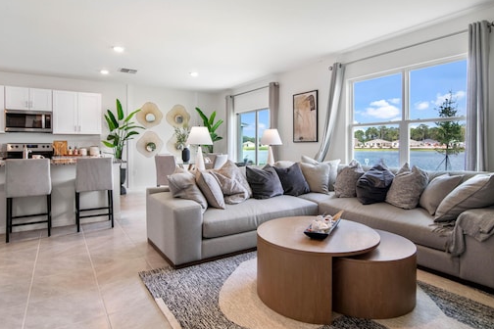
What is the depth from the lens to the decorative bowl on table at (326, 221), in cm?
216.2
